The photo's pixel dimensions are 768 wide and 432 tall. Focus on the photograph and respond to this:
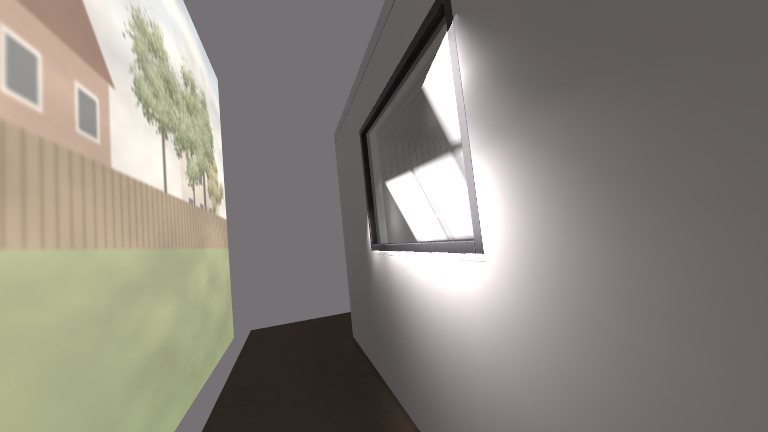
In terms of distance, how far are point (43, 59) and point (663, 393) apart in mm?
2341

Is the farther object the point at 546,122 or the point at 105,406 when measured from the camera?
the point at 105,406

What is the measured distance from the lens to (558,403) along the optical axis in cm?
78.6

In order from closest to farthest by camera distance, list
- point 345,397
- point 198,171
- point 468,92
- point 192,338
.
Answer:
1. point 468,92
2. point 345,397
3. point 192,338
4. point 198,171

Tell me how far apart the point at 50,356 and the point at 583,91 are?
2038 millimetres

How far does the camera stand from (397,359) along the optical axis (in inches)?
80.77

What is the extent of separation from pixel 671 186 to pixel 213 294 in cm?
412.1

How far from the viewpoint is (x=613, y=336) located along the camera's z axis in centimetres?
63.6

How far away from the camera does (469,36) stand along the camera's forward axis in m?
1.025

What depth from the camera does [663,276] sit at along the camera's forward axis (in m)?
0.541

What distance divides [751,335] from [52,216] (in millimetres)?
2118

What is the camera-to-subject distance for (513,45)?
0.839m

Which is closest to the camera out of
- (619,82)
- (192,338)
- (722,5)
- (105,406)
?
(722,5)

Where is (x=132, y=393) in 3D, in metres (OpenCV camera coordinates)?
(-1.472, 1.039, 1.687)

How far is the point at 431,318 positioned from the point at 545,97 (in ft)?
3.697

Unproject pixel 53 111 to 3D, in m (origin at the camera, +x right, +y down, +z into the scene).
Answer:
(-1.453, -0.459, 1.267)

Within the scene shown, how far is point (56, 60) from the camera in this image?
1308 mm

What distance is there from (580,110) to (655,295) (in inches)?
16.47

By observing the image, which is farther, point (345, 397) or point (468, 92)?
point (345, 397)

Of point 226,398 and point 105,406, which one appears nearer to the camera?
point 105,406

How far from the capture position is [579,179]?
26.84 inches

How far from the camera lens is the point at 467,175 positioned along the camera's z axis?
43.26 inches

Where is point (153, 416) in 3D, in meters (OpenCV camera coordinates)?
(-1.521, 1.323, 1.902)
